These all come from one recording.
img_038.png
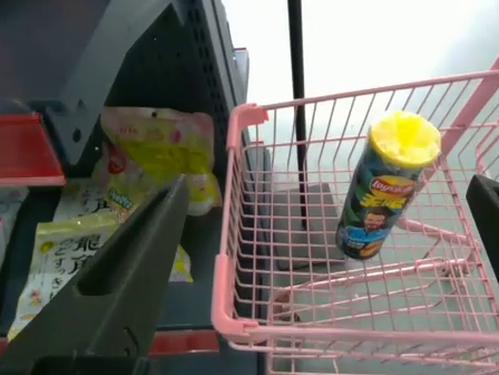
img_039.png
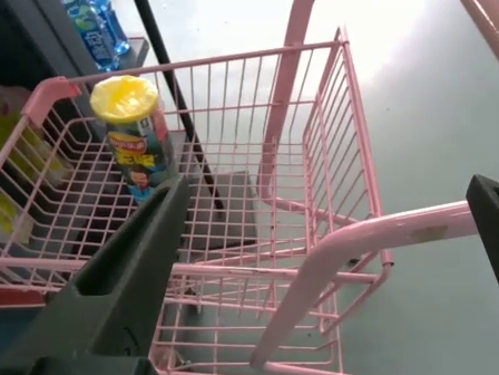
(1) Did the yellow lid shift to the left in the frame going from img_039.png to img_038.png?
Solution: No
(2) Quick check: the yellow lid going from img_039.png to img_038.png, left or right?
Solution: Right
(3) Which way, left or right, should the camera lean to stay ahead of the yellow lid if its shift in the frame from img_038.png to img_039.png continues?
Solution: Left
